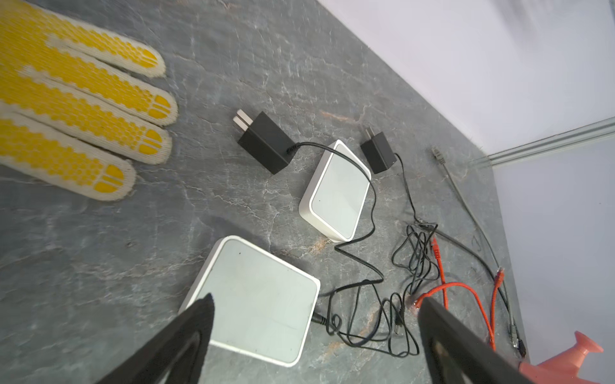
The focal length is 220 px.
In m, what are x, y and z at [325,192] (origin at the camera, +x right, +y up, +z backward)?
(0.017, -0.003, -0.244)

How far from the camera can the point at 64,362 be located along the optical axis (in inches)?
5.03

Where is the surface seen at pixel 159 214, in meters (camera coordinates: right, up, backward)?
(-0.120, -0.019, -0.170)

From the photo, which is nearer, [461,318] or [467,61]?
[461,318]

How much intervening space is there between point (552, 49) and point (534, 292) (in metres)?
0.583

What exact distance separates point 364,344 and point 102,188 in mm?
290

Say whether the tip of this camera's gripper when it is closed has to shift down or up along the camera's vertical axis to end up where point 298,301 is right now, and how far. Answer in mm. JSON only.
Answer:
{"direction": "down", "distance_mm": 46}

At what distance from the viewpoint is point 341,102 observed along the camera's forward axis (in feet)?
1.083

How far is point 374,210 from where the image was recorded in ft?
1.052

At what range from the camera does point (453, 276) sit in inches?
16.17

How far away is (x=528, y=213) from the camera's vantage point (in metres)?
0.661

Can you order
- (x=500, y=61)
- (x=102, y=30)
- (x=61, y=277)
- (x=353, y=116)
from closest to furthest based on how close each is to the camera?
(x=61, y=277)
(x=102, y=30)
(x=353, y=116)
(x=500, y=61)

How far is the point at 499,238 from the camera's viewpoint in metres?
0.610

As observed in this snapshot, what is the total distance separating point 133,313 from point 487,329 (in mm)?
597

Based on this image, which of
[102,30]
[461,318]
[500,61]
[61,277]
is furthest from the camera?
[500,61]

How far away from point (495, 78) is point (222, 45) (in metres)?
0.581

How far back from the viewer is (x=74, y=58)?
0.154 meters

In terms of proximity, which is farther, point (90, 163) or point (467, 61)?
point (467, 61)

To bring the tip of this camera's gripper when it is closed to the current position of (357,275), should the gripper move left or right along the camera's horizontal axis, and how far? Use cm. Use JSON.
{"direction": "right", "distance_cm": 5.9}

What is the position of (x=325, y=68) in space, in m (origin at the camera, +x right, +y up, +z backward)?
(0.022, 0.171, -0.326)

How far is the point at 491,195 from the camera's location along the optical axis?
0.654m

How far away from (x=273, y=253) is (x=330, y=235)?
2.72 inches

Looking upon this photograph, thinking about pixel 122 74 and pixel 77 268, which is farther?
pixel 122 74

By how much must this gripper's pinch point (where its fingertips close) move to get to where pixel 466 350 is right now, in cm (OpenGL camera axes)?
(4.8, 0.5, 2.8)

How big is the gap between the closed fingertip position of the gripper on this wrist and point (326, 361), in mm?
175

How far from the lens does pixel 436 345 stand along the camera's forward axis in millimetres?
82

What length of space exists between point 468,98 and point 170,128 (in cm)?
64.7
